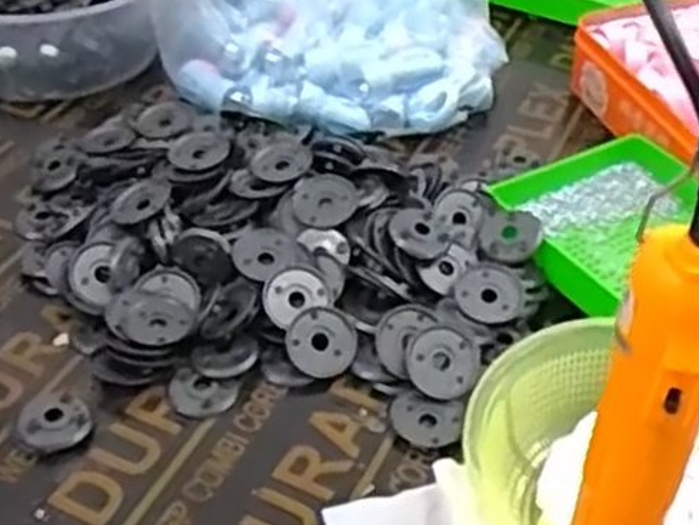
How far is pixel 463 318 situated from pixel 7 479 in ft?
0.92

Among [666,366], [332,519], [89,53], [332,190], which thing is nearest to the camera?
[666,366]

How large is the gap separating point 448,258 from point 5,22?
1.466 ft

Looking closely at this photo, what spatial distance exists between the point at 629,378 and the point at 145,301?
38.6cm

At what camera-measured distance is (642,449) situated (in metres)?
0.35

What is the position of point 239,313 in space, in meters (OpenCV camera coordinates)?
(-0.067, 0.031, 0.639)

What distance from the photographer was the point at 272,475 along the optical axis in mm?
580

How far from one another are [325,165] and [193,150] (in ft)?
0.31

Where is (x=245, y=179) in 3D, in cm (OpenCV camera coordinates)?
(-7.2, -5.7, 71.4)

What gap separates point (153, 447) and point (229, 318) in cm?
8.9

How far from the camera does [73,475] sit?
57.4cm

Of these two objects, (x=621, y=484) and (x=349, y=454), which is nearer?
(x=621, y=484)

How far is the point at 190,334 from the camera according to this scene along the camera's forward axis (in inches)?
24.95

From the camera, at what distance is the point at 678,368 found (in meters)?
0.32

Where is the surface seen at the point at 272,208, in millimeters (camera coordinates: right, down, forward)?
(-52, -37, 702)

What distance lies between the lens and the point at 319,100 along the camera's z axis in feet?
2.65

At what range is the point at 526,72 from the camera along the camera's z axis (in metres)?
0.93

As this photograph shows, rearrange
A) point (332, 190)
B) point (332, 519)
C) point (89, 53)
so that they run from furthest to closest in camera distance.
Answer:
point (89, 53) > point (332, 190) > point (332, 519)

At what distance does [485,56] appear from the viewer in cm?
85.7

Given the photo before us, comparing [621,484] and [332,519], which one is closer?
[621,484]

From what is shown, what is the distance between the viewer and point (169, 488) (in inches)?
22.49

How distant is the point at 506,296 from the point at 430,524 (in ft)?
0.56

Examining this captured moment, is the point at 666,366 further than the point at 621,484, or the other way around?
the point at 621,484
